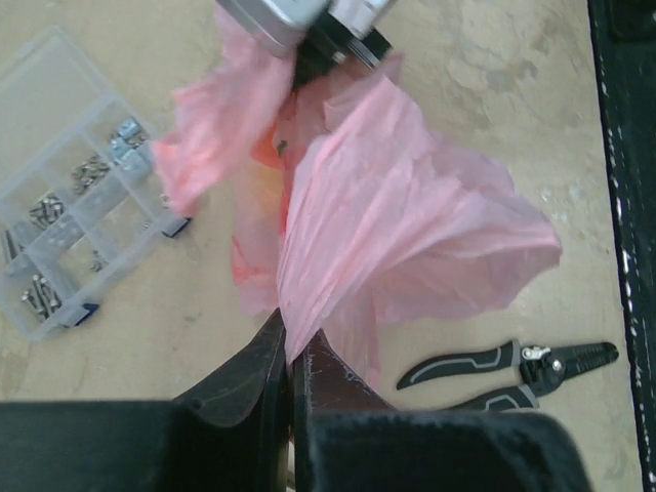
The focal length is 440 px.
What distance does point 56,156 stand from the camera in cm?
43.2

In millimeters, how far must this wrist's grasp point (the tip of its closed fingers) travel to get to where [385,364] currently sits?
241

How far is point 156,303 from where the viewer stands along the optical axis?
398 mm

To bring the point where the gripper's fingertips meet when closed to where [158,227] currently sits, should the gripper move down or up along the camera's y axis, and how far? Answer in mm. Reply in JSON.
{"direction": "up", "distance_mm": 42}

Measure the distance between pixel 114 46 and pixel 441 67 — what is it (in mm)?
338

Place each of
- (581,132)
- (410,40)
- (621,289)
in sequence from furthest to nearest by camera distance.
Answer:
(410,40)
(581,132)
(621,289)

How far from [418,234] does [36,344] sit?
0.410 meters

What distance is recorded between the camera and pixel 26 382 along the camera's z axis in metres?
0.393

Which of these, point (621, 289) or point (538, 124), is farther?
point (538, 124)

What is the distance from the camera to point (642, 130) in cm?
38.8

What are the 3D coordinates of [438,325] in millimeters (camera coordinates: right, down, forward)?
(93, 67, 372)

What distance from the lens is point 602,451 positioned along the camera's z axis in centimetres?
34.3

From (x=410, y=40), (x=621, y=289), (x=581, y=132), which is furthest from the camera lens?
(x=410, y=40)

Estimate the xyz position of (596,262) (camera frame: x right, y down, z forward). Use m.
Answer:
(0.227, 0.014, 0.373)

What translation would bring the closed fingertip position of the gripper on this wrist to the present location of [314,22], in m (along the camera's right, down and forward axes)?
(0.005, -0.109, 0.016)

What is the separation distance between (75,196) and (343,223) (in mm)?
390

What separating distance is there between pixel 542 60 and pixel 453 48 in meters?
0.083

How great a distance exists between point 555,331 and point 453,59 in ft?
0.866

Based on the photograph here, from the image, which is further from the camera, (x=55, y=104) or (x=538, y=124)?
(x=55, y=104)

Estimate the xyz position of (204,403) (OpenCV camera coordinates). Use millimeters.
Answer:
(-21, 27, 73)

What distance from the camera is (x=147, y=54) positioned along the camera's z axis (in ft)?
1.488

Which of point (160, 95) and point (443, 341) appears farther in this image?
point (160, 95)

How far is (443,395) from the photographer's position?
0.361 metres

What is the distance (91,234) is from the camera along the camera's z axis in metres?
0.413

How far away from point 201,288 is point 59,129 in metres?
0.230

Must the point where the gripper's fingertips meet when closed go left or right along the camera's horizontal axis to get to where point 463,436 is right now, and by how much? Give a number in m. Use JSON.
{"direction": "right", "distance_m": 0.021}

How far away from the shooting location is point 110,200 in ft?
1.344
